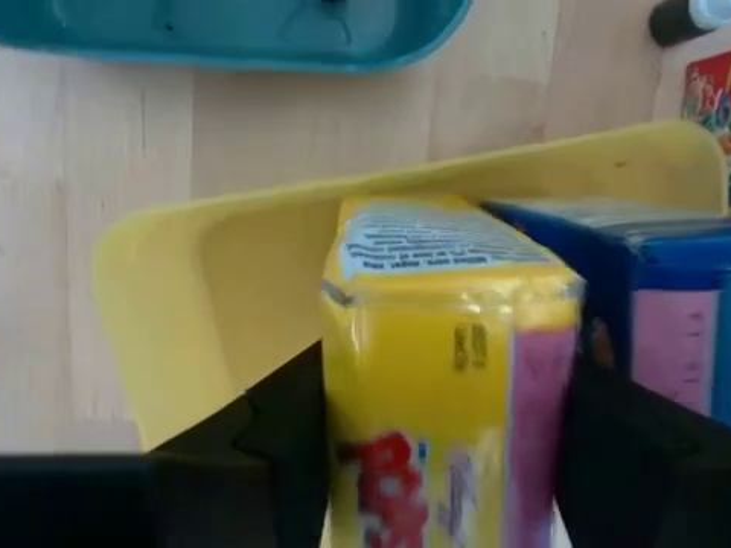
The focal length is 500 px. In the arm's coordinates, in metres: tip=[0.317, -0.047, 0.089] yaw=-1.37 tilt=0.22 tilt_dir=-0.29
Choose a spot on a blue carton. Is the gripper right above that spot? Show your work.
Blue carton: at (715, 335)
Spot straight below the gripper: (440, 356)
Error right in the image: about 0.042 m
Error up in the image: about 0.012 m
Image right, in the arm's axes = (cos(yaw), sin(yaw)) = (cos(-1.37), sin(-1.37)) = (0.199, -0.980)
Image up, in the arm's axes = (-sin(yaw), cos(yaw)) = (0.980, 0.199)
Move = error right * image right + error up * image up = 0.042 * (0.199, -0.980) + 0.012 * (0.980, 0.199) = (0.020, -0.039) m
Target = tip + move = (0.317, -0.047) + (0.020, -0.039) = (0.337, -0.086) m
Length of the move = sqrt(0.020^2 + (-0.039)^2) = 0.044 m
Lined up (within 0.02 m)? 0.044 >= 0.02, so no
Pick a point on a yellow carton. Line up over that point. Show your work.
Yellow carton: at (440, 350)
Spot straight below the gripper: (440, 356)
Error right in the image: about -0.007 m
Error up in the image: about 0.014 m
Image right, in the arm's axes = (cos(yaw), sin(yaw)) = (cos(-1.37), sin(-1.37)) = (0.199, -0.980)
Image up, in the arm's axes = (-sin(yaw), cos(yaw)) = (0.980, 0.199)
Move = error right * image right + error up * image up = -0.007 * (0.199, -0.980) + 0.014 * (0.980, 0.199) = (0.012, 0.010) m
Target = tip + move = (0.317, -0.047) + (0.012, 0.010) = (0.329, -0.037) m
Length of the move = sqrt(0.012^2 + 0.010^2) = 0.016 m
Lined up already (within 0.02 m)? 0.016 < 0.02, so yes
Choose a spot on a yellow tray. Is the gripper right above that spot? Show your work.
Yellow tray: at (213, 289)
Spot straight below the gripper: (440, 356)
Error right in the image: about -0.074 m
Error up in the image: about -0.004 m
Image right, in the arm's axes = (cos(yaw), sin(yaw)) = (cos(-1.37), sin(-1.37)) = (0.199, -0.980)
Image up, in the arm's axes = (-sin(yaw), cos(yaw)) = (0.980, 0.199)
Move = error right * image right + error up * image up = -0.074 * (0.199, -0.980) + (-0.004) * (0.980, 0.199) = (-0.019, 0.072) m
Target = tip + move = (0.317, -0.047) + (-0.019, 0.072) = (0.298, 0.025) m
Length of the move = sqrt((-0.019)^2 + 0.072^2) = 0.074 m
Lined up (within 0.02 m)? 0.074 >= 0.02, so no
